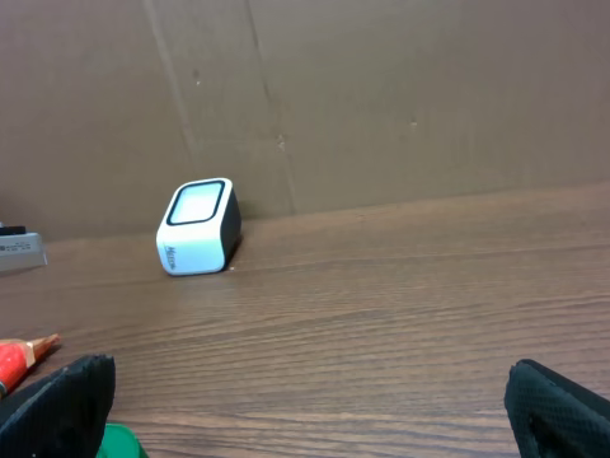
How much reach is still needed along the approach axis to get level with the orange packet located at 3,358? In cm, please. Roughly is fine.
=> 24 centimeters
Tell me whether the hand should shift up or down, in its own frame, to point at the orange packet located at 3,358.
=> down
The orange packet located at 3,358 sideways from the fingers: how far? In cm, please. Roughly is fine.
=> 30 centimeters to the left
